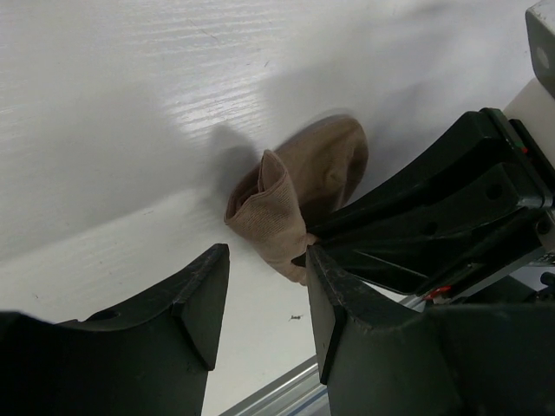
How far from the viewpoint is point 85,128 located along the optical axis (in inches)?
5.44

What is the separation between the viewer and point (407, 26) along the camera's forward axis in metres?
0.20

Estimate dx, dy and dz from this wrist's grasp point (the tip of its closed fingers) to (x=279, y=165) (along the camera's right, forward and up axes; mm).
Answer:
(6, 19, 39)

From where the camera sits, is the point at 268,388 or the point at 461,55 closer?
the point at 461,55

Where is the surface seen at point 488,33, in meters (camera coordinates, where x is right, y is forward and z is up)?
(0.153, 0.246, 0.131)

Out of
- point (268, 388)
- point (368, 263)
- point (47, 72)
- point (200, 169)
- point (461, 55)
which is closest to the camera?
point (47, 72)

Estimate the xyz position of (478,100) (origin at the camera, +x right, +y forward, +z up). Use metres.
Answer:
(0.164, 0.278, 0.093)

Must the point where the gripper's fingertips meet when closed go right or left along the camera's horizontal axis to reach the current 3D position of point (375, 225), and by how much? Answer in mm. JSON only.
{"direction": "right", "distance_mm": 58}

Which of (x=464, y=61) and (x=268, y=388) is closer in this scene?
(x=464, y=61)

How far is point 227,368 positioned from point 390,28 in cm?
26.3

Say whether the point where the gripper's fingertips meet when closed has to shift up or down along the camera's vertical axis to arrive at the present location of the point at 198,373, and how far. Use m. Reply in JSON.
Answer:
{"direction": "down", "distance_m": 0.027}

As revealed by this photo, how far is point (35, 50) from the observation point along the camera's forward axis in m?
0.12

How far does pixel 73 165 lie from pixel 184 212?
2.24 inches

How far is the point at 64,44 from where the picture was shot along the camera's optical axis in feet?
0.40

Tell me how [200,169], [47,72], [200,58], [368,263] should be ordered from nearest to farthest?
[47,72]
[200,58]
[200,169]
[368,263]

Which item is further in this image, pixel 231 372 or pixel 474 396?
pixel 231 372

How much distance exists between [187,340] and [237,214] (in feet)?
0.31

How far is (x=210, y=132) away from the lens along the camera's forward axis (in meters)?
0.17

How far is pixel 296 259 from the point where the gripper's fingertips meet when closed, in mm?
55

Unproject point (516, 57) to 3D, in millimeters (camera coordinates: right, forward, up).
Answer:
(196, 278, 129)

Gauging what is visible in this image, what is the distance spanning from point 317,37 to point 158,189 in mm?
113

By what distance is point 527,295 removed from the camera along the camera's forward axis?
0.40 metres

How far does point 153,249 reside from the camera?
0.595 ft

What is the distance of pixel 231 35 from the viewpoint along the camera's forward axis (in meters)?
0.15

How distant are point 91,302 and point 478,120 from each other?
21.4 cm

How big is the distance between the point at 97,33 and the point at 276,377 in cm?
29.4

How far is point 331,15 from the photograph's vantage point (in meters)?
0.17
